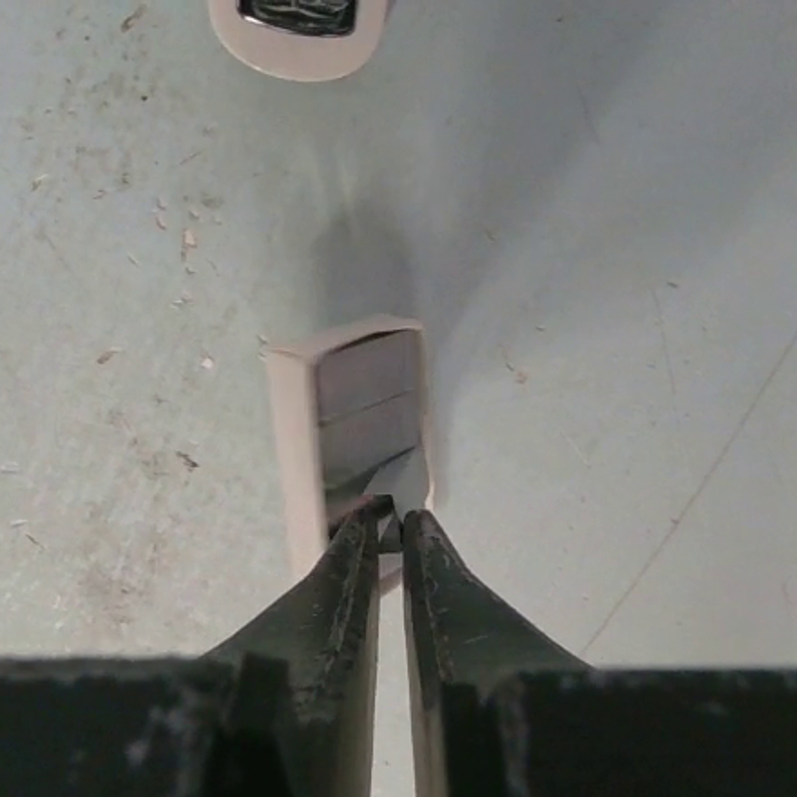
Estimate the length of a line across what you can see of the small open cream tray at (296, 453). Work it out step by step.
Physical size ~ 3.3 cm
Edges: (276, 454), (428, 435)
Size in the image = sqrt((428 - 276)**2 + (454 - 435)**2) = 153 px
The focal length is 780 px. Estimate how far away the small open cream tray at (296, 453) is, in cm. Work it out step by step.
Distance from the camera = focal length * physical size / size in the image = 780 * 3.3 / 153 = 16.8 cm
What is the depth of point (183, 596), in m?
0.18
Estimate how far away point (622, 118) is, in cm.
15.1
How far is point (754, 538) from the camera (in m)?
0.19
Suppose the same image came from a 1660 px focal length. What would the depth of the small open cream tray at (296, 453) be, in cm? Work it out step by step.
Distance from the camera = focal length * physical size / size in the image = 1660 * 3.3 / 153 = 35.8 cm
